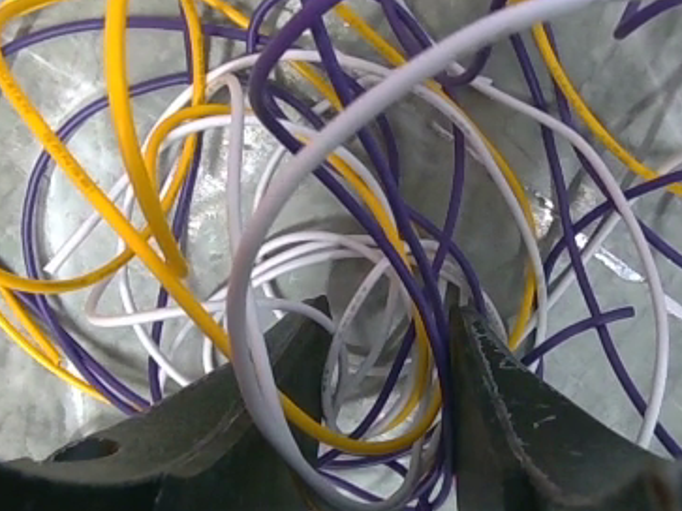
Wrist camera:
camera range to pixel x=248, y=160:
0.150 m
distance between pixel x=98, y=389 and pixel x=609, y=239:
0.116 m
which farther pixel x=91, y=414 vs pixel x=609, y=239:
Pixel x=91, y=414
Euclidean distance pixel x=378, y=53 to pixel x=297, y=397:
0.066 m
closer to camera (pixel x=297, y=397 vs pixel x=98, y=389):
Pixel x=297, y=397
pixel x=378, y=53 depth (from camera):
0.140 m
